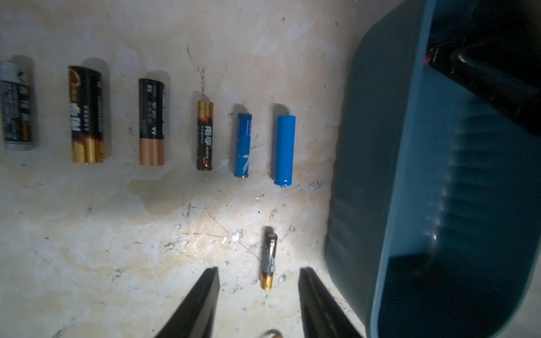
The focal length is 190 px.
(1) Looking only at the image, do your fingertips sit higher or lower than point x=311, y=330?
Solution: higher
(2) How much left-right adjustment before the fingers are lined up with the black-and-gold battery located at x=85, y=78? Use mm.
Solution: left 96
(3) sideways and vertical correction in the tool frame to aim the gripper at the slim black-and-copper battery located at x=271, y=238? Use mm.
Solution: right 6 / down 25
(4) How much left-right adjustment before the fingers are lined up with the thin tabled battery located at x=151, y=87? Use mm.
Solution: left 65
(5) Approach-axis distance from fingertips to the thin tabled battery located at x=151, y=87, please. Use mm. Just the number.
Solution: 55
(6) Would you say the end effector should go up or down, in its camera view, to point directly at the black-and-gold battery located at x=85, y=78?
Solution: up
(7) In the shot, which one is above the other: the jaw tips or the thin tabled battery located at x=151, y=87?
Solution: the thin tabled battery located at x=151, y=87
